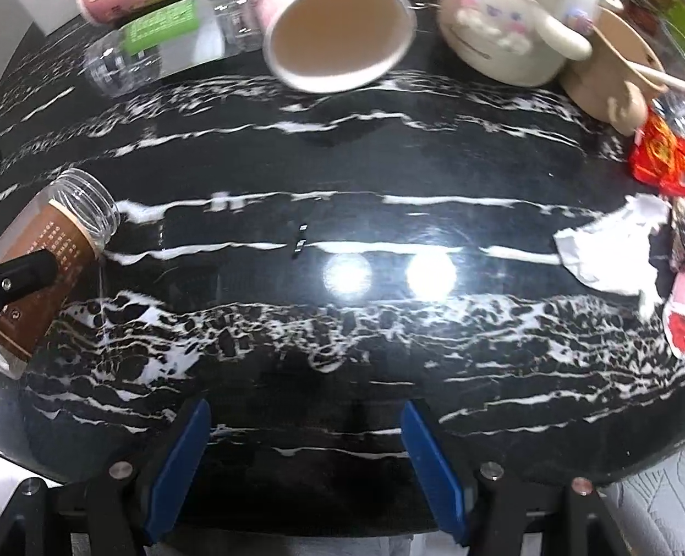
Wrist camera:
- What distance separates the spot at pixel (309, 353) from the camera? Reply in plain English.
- The spot at pixel (309, 353) is at a depth of 18.3 cm.
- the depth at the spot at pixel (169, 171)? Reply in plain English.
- The camera depth at the spot at pixel (169, 171) is 20.1 cm.
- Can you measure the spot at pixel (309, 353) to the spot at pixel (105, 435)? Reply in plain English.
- From the spot at pixel (309, 353) to the spot at pixel (105, 435) it is 16.2 cm.
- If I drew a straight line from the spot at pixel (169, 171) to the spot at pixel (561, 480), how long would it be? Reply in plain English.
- Between the spot at pixel (169, 171) and the spot at pixel (561, 480), the distance is 34.8 cm.
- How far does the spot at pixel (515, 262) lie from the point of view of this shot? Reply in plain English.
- From the lens, the spot at pixel (515, 262) is about 18.9 cm away.
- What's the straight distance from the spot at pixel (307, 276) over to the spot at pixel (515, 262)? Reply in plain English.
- The estimated distance from the spot at pixel (515, 262) to the spot at pixel (307, 276) is 12.6 cm.
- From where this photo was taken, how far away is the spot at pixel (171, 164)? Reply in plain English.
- The range from the camera to the spot at pixel (171, 164) is 20.2 cm.
